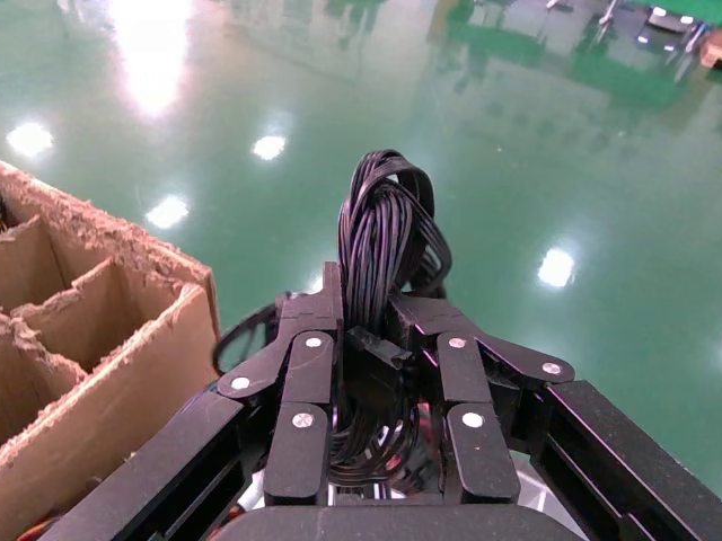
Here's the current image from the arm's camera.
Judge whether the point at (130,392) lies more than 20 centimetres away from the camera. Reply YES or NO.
YES

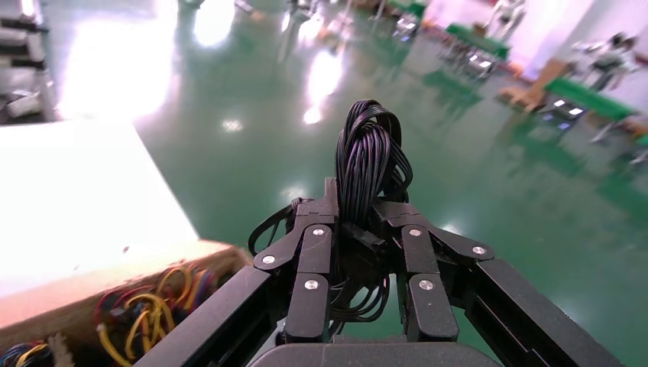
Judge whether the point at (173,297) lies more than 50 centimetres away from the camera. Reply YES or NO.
NO

